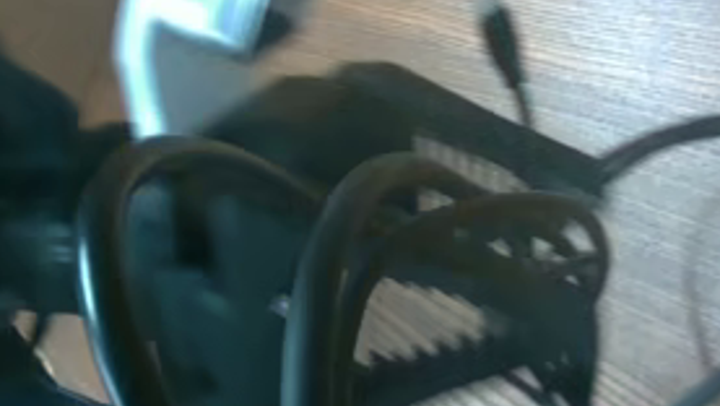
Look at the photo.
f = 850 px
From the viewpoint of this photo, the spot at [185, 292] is 177 mm away.
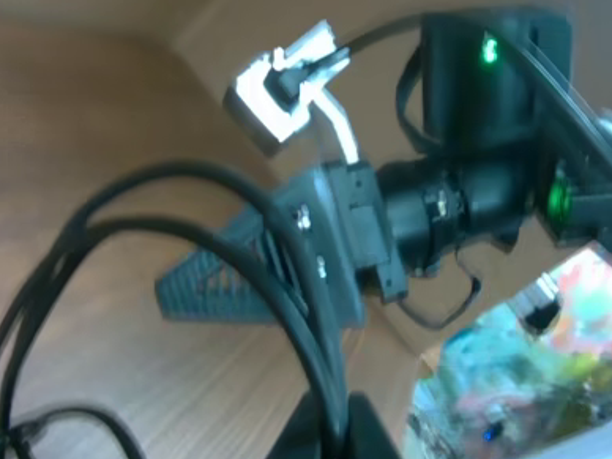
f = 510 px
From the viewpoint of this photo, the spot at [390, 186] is 253 mm away.
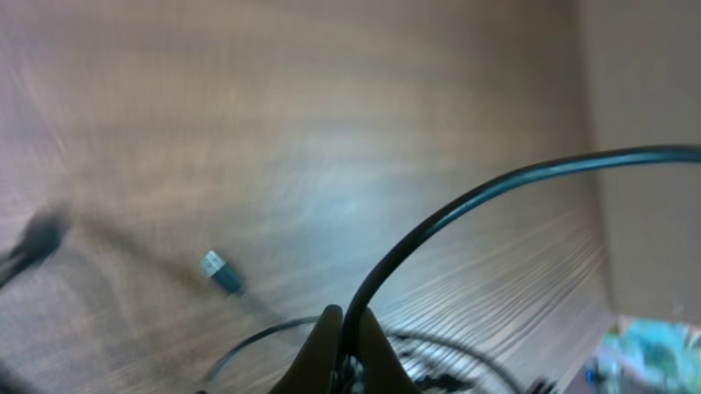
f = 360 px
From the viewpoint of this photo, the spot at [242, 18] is 262 mm away.
